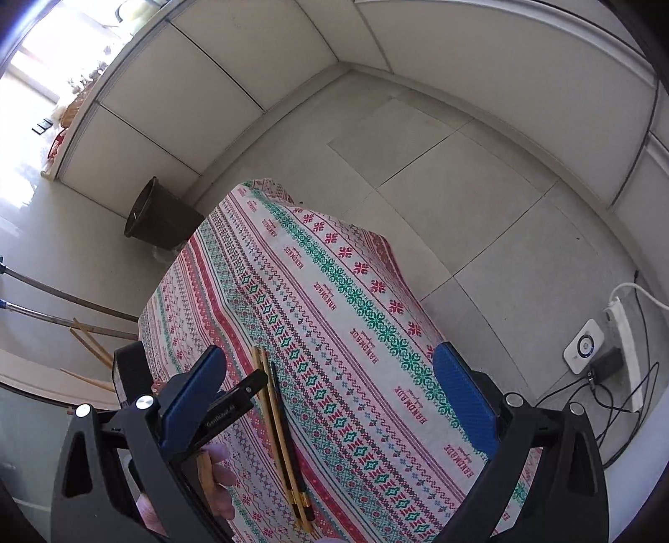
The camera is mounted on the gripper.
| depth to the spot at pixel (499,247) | 43.2 cm |
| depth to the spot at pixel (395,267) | 37.2 cm |
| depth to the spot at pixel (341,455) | 20.8 cm |
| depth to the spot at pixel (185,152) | 88.2 cm |
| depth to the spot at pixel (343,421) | 22.1 cm |
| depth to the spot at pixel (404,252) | 53.4 cm |
